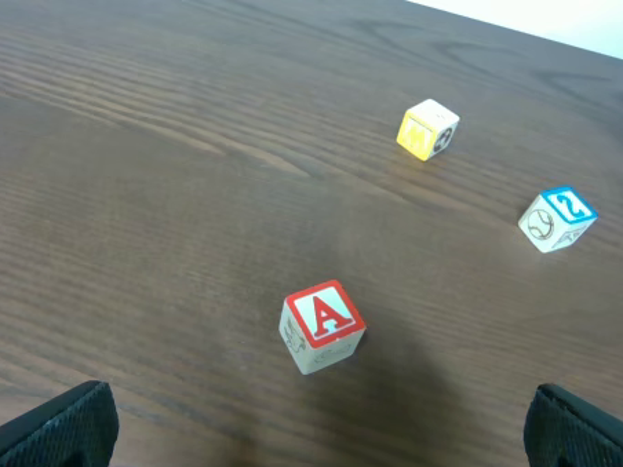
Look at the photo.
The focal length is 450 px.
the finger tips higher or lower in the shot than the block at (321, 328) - Lower.
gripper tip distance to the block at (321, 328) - 110 mm.
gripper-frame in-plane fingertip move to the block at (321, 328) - Right by 3 mm and down by 51 mm.
